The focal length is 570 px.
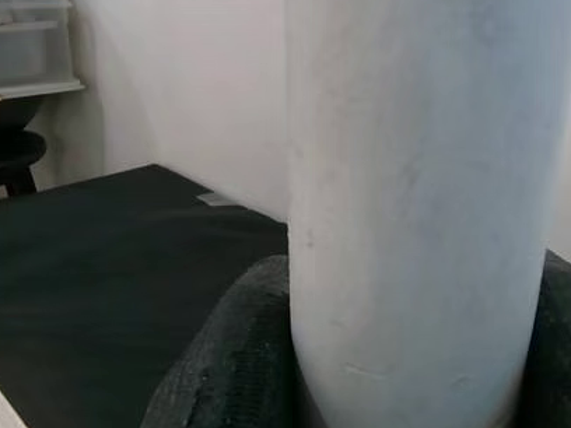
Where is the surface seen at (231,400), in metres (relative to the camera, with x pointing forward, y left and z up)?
(0.062, 0.006, -0.020)

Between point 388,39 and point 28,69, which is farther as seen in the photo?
point 28,69

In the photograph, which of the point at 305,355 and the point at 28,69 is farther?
the point at 28,69

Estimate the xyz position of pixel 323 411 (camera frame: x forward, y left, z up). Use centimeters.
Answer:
(6.9, -0.5, -2.4)

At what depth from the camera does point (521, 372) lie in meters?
0.067

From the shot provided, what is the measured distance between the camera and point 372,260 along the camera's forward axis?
0.192ft

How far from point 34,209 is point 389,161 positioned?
89.9 centimetres

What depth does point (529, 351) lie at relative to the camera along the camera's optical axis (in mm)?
69

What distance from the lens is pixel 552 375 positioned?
64 millimetres

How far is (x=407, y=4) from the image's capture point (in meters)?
0.052

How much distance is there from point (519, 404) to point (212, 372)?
0.039 meters

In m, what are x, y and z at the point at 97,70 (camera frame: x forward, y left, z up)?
(1.051, 0.333, 0.256)

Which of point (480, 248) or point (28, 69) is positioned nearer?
point (480, 248)

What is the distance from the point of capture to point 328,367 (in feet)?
0.217

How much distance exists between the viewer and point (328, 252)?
2.42 inches

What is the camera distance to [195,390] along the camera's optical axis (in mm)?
64

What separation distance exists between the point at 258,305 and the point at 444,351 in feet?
0.084

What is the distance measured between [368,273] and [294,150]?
16mm

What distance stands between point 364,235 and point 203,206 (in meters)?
0.818

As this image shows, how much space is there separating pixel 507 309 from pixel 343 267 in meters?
0.019

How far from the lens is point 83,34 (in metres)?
1.043
